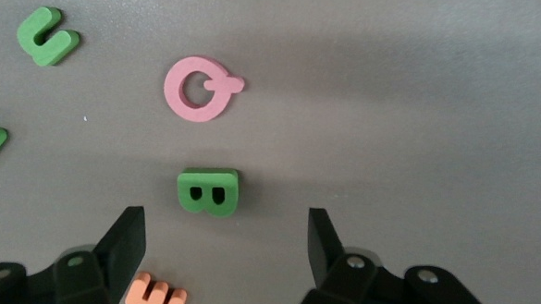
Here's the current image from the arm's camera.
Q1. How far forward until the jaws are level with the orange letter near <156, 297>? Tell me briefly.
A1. That'd be 1.3 inches.

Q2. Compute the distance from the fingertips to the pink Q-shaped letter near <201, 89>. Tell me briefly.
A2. 2.8 inches.

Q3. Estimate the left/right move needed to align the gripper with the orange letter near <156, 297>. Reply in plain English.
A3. 1.6 inches to the left to line up with the orange letter near <156, 297>.

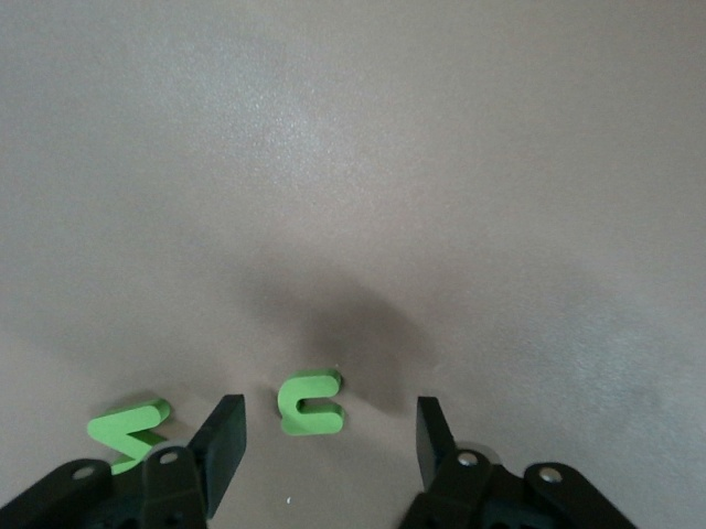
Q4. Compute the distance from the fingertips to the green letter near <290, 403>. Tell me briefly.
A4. 0.7 inches.

